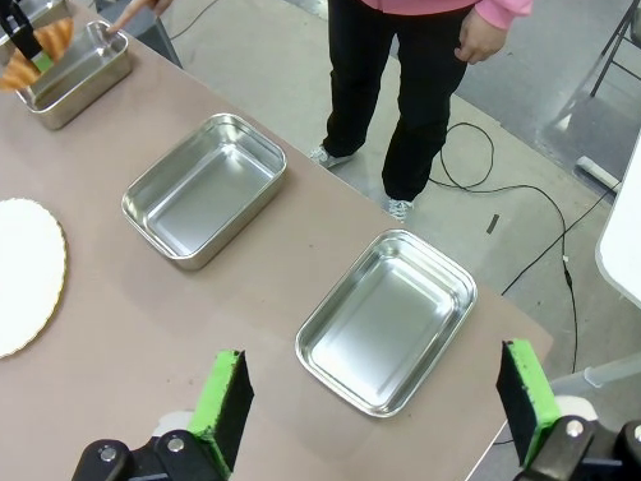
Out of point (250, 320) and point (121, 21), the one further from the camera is point (121, 21).
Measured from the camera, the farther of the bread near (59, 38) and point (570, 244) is point (570, 244).
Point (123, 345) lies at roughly 49.3 cm from the camera.
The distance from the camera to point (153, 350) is 49.3 cm.
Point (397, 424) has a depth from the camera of 46.5 cm.
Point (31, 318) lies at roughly 49.0 cm from the camera.
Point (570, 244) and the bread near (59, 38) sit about 169.8 cm from each other.
